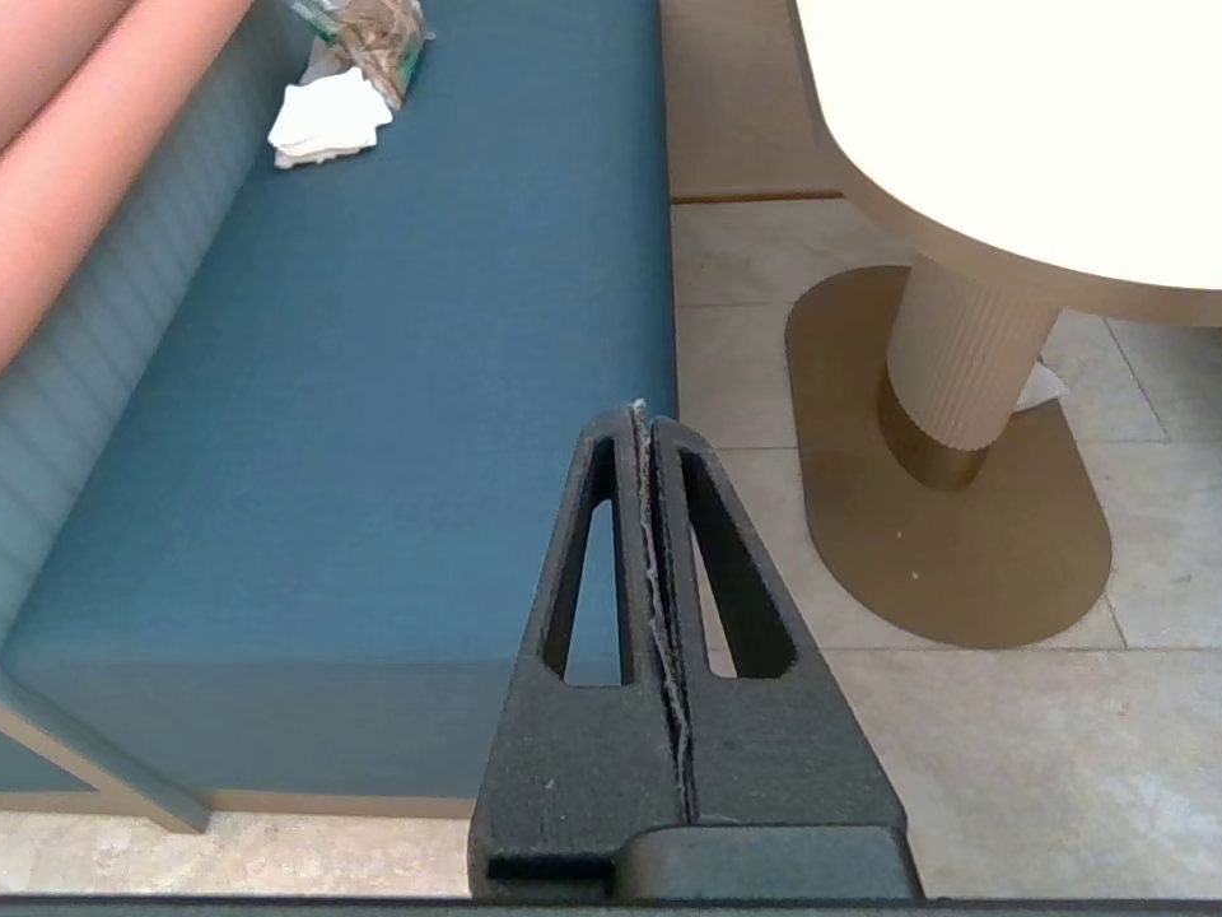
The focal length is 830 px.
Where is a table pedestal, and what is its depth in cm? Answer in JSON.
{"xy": [957, 526], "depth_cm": 106.2}
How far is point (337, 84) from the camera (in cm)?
101.8
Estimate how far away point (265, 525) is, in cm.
62.5
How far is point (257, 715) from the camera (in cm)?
64.7
